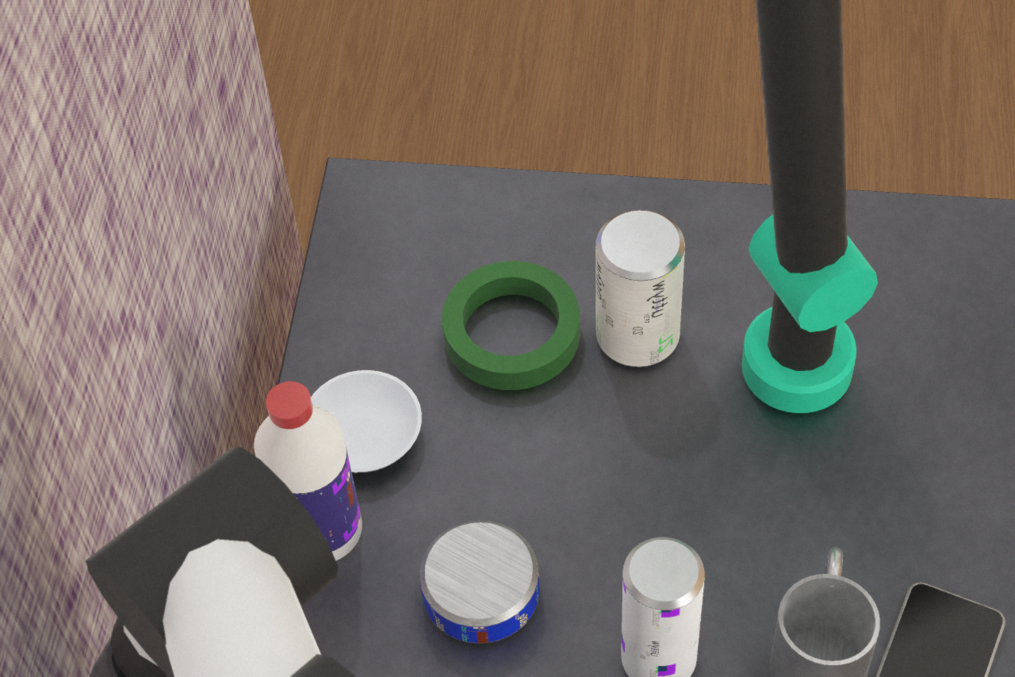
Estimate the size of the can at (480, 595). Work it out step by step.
Physical size ≈ 8.8 cm
Endpoints: (474, 520), (484, 642)
Size in the image = √((484 − 474)² + (642 − 520)²) = 122 px
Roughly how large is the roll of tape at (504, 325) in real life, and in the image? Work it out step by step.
Physical size ≈ 10.7 cm
Endpoints: (442, 325), (579, 325)
Size in the image = 579 − 442 = 137 px
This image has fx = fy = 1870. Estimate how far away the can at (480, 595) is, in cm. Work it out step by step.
Depth = focal length × physical size / size in the image = 1870 × 8.8 / 122 = 134.9 cm
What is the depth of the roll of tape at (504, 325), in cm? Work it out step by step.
Depth = focal length × physical size / size in the image = 1870 × 10.7 / 137 = 146.1 cm
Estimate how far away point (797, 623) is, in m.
1.314
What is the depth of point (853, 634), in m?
1.306
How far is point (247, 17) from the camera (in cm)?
147.0
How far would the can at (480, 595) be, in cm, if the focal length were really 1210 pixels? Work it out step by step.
Depth = focal length × physical size / size in the image = 1210 × 8.8 / 122 = 87.3 cm
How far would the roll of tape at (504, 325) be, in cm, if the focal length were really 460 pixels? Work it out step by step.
Depth = focal length × physical size / size in the image = 460 × 10.7 / 137 = 35.9 cm
